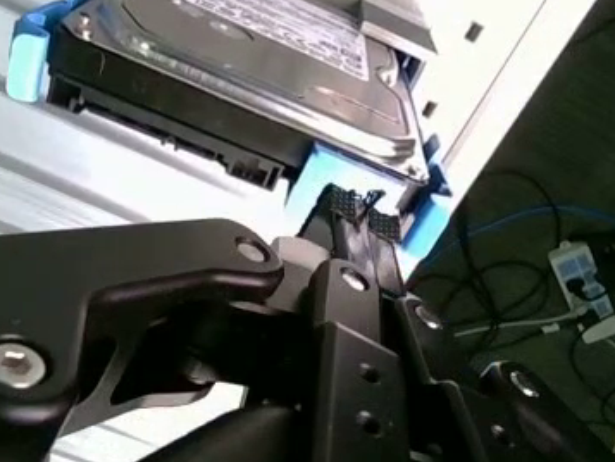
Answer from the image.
In camera coordinates, the spot at pixel (333, 73) has a depth of 20.7 centimeters.
The range from the camera to the spot at pixel (591, 333) is 128.1 centimeters.
When the spot at pixel (457, 74) and the spot at pixel (503, 350) are compared by camera distance, the farther is the spot at pixel (503, 350).
